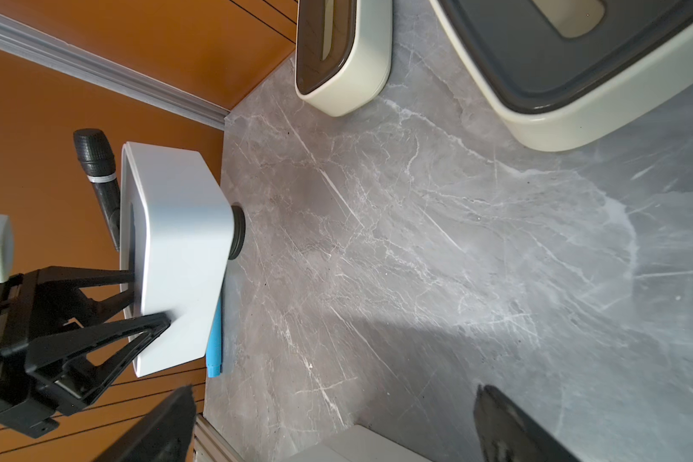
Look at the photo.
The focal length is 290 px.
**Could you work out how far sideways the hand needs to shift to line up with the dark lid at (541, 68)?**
Right by 0.128 m.

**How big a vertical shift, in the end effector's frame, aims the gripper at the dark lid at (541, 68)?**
Up by 0.097 m.

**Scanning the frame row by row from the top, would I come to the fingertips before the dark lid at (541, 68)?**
No.

